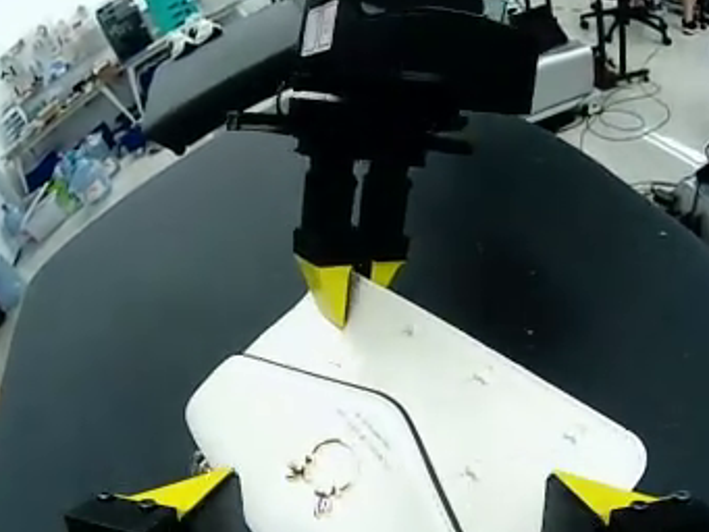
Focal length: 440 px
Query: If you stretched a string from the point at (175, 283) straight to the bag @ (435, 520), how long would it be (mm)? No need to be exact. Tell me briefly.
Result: About 346 mm, straight-line.
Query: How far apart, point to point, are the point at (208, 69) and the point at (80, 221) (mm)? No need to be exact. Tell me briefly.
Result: It comes to 2661 mm.
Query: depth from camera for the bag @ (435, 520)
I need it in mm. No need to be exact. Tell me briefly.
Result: About 139 mm from the camera.
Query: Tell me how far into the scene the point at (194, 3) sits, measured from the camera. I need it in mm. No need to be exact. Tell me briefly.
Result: It's 3461 mm away.
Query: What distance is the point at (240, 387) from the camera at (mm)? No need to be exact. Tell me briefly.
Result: The camera is 221 mm from the point at (240, 387).
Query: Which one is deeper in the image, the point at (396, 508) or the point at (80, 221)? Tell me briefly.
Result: Looks like the point at (80, 221).
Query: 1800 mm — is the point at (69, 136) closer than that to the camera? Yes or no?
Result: No.
